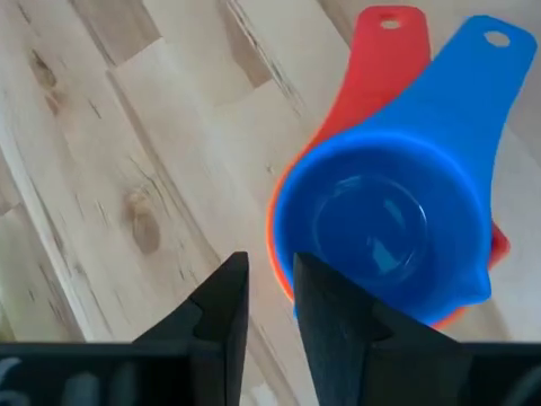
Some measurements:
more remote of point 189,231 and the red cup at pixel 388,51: Point 189,231.
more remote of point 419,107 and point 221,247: Point 221,247.
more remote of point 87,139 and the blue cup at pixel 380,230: Point 87,139.
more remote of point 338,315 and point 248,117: Point 248,117.
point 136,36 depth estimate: 0.227 m.
